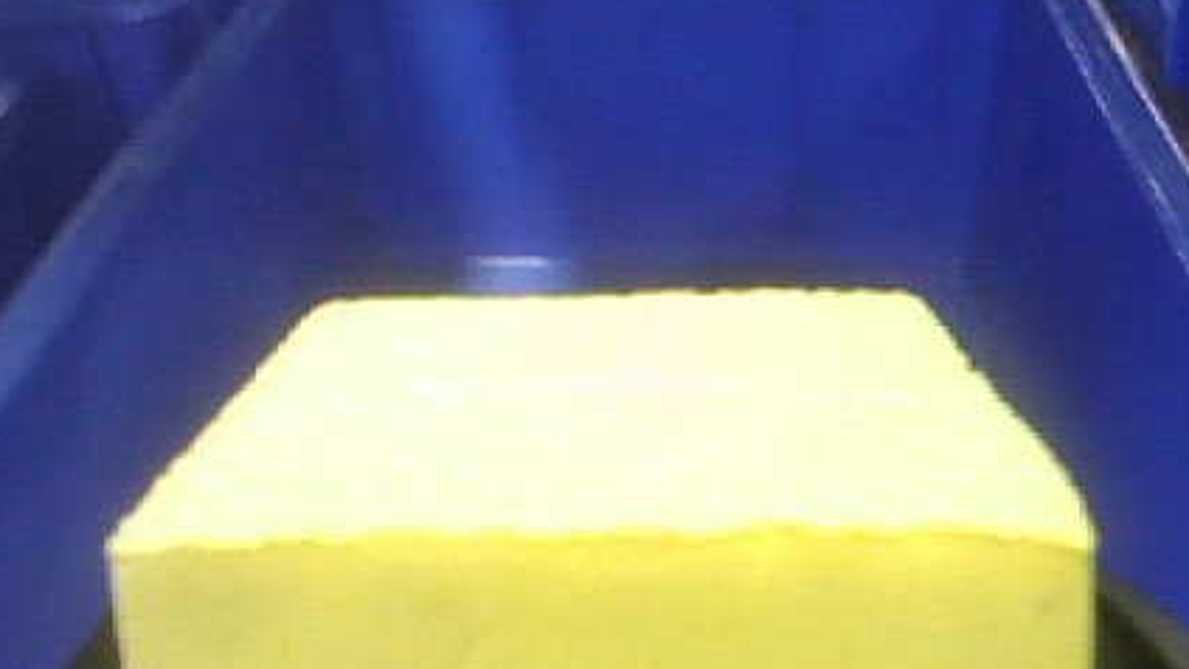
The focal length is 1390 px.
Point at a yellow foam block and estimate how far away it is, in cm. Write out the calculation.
Position in the image: (605, 656)
Endpoints: (125, 656), (1086, 656)
Size in the image = 1086 - 125 = 961 px
True size ≈ 5.2 cm
Depth = focal length × true size / size in the image = 1390 × 5.2 / 961 = 7.5 cm
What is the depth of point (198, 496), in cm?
7.7
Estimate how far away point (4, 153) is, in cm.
53.3
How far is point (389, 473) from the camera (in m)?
0.078
